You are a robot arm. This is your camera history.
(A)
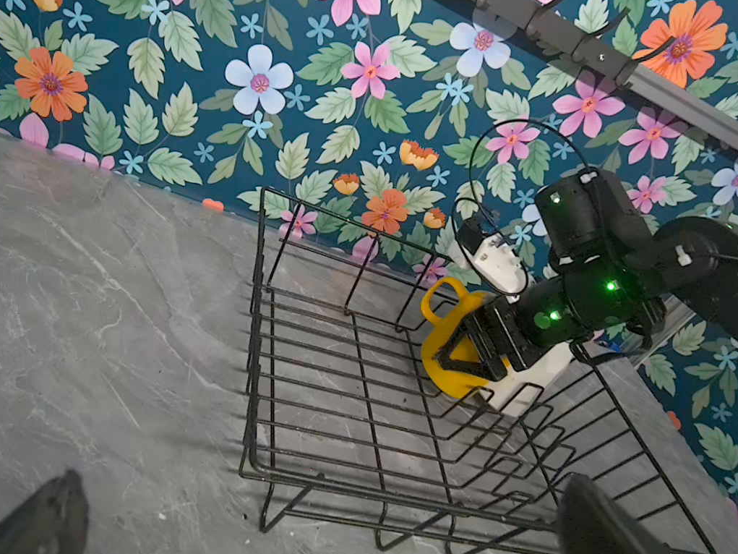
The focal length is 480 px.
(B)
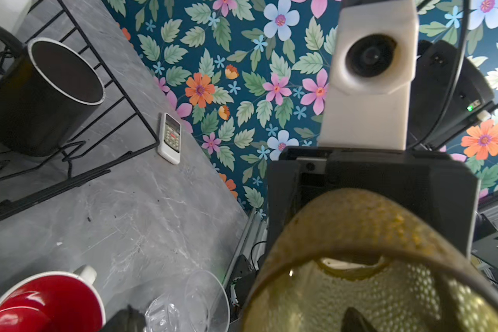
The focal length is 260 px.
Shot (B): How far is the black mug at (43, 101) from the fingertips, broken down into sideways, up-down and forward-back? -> Roughly 19 cm left, 3 cm up and 20 cm forward.
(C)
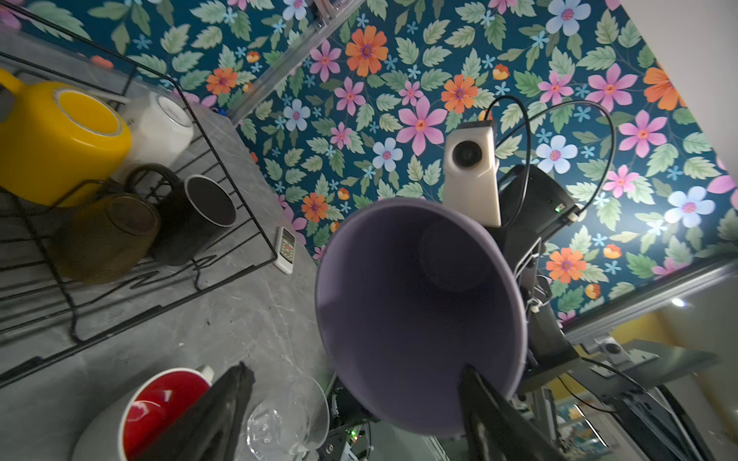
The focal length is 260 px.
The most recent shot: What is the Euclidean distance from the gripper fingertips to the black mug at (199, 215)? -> 30 cm in a straight line.
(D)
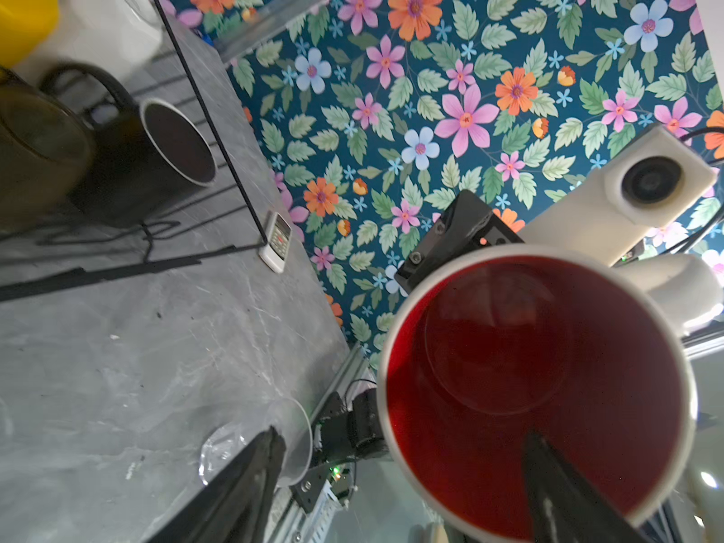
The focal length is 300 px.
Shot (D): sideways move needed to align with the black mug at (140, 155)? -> Maybe 22 cm left.
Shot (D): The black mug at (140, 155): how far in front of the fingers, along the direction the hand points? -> The black mug at (140, 155) is 21 cm ahead.
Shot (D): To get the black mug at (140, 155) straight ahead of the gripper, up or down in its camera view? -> I'd say up.
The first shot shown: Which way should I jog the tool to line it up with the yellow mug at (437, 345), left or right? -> Right, as far as I can tell.
